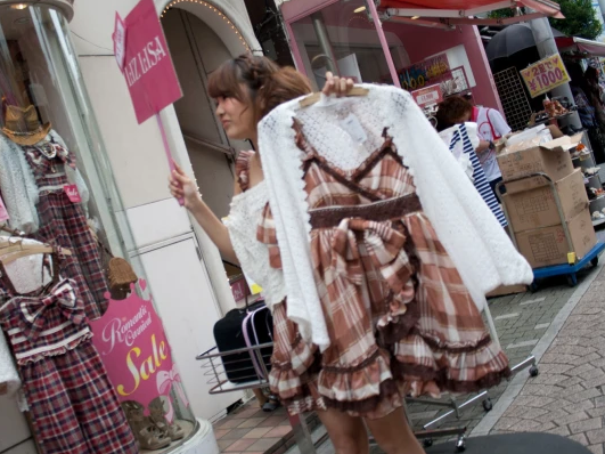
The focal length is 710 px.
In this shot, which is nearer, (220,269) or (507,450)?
(507,450)

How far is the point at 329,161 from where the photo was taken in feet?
8.36

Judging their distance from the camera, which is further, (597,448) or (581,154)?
(581,154)

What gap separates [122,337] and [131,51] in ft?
5.95

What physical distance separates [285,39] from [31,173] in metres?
5.03

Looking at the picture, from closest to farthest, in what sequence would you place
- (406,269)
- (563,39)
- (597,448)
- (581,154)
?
(406,269), (597,448), (581,154), (563,39)

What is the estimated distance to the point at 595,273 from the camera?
7254 mm

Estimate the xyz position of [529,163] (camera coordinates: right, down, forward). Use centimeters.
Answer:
(217, -61, 690)

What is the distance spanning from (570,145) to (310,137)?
530 cm

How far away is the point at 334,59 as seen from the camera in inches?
359

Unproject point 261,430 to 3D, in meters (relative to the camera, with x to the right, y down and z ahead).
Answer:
(-0.30, 1.50, 5.29)

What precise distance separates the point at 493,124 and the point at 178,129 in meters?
3.56

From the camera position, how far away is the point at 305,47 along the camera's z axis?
9.17m

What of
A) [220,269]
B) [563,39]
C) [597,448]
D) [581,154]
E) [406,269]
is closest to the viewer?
[406,269]

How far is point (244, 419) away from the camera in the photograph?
18.9ft

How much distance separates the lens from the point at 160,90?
340cm

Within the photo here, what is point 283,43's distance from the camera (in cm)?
877

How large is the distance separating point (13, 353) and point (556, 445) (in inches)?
112

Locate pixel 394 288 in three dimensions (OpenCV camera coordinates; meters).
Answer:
(0.31, 0.20, 2.38)

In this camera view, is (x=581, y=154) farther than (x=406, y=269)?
Yes

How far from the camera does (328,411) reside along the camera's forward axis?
2.59 m

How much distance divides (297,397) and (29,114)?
2.87m

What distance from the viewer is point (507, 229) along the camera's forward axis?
7065 millimetres
